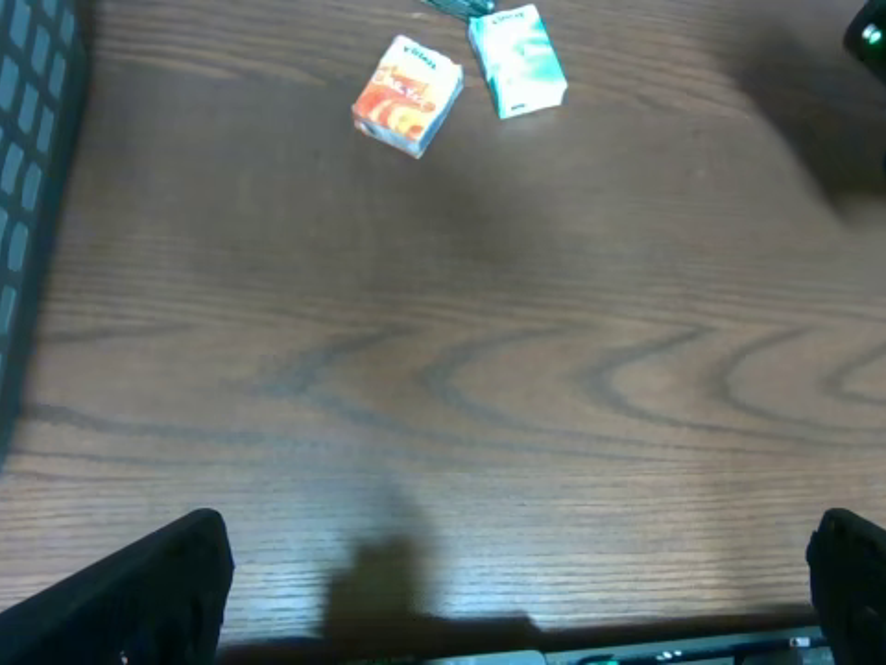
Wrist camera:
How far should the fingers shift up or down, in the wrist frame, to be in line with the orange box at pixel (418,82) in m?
0.046 metres up.
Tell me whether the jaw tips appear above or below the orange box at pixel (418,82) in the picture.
Below.
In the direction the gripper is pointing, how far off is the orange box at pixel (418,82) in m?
0.385 metres.
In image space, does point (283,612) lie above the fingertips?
No.
